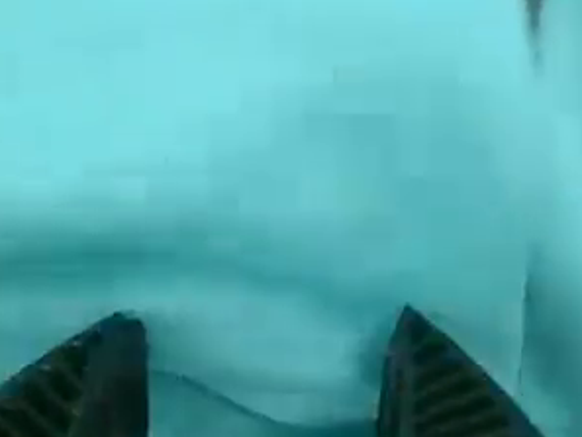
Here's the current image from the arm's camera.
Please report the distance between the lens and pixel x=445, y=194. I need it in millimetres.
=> It's 133mm away.
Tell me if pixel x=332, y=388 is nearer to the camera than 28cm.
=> Yes
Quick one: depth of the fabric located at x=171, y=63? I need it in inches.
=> It's 4.9in away.
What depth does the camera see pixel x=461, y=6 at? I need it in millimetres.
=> Looks like 127mm.
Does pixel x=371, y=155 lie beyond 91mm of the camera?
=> Yes
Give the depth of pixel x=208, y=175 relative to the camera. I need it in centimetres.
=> It's 12.5cm away.
